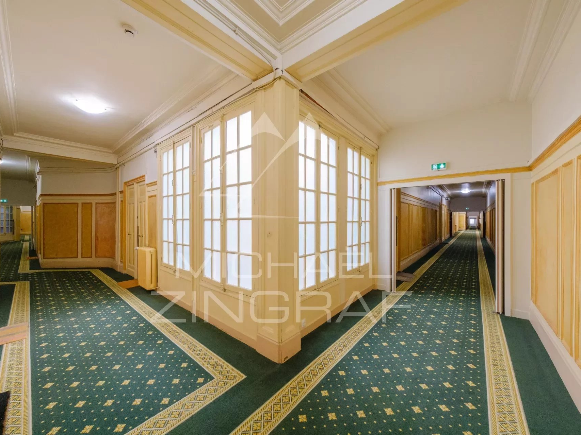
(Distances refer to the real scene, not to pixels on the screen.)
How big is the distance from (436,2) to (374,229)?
3727 mm

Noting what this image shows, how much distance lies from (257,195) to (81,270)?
22.8ft

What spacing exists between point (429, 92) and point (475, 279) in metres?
4.50

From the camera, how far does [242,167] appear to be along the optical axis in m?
2.90

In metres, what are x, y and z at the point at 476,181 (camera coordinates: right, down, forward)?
(2.96, -0.58, 4.07)

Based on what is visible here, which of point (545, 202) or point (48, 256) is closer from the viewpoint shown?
point (545, 202)

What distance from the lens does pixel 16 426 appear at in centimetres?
162

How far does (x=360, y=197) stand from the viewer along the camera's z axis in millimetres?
4438

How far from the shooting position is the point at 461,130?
421 centimetres

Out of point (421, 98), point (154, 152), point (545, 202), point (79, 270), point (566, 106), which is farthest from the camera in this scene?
point (79, 270)

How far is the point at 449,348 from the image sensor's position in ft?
9.27

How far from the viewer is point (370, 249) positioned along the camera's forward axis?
4893 mm

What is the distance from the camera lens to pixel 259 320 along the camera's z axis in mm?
2644

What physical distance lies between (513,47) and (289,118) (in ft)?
8.10

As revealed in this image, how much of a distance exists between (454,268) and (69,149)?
34.0ft

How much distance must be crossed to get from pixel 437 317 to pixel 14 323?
590 centimetres

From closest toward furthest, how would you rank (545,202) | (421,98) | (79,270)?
(545,202)
(421,98)
(79,270)

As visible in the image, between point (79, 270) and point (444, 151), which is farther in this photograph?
point (79, 270)

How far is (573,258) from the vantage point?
222 centimetres

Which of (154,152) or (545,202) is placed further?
(154,152)

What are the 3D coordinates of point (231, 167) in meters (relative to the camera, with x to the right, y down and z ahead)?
(-0.75, -0.62, 3.04)

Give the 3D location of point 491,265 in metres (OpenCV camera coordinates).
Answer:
(6.02, 1.44, 7.66)

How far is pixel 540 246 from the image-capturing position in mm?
3248
